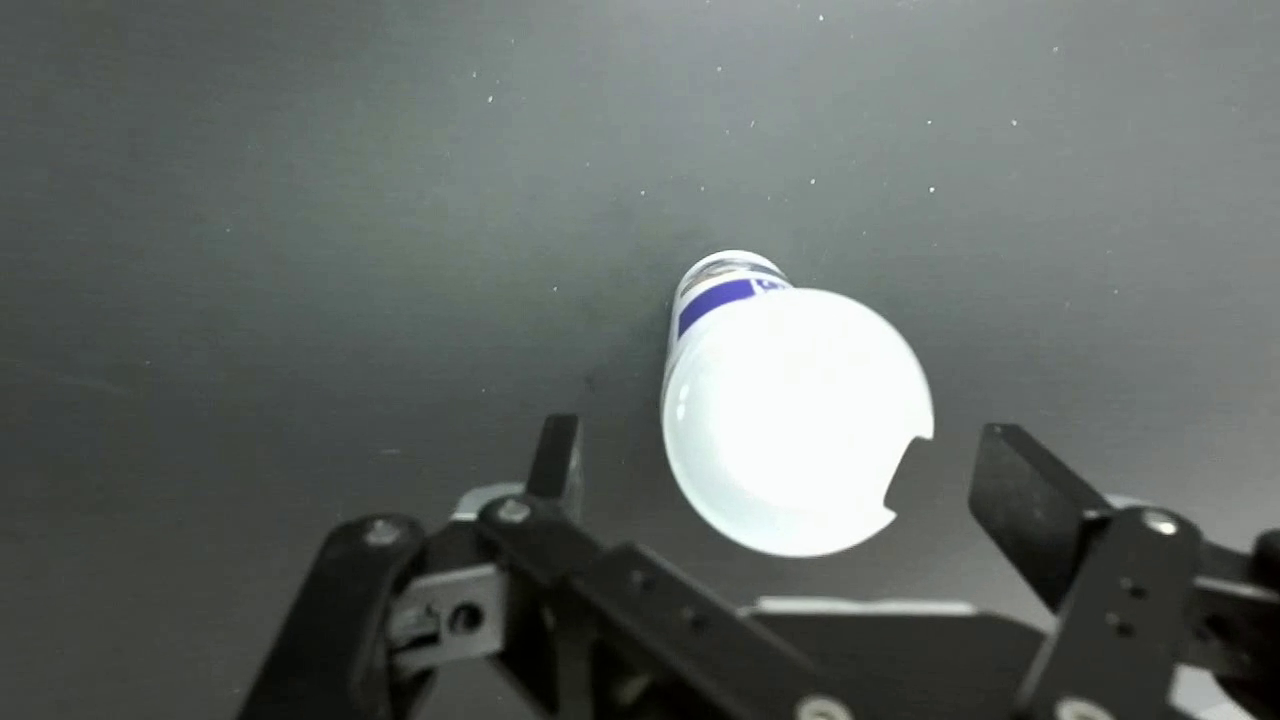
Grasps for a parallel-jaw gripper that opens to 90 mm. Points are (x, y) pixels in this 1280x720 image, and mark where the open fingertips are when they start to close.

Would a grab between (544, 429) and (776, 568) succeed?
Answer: No

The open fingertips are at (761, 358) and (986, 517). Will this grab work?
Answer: No

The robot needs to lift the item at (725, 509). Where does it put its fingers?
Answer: [[652, 460], [927, 352]]

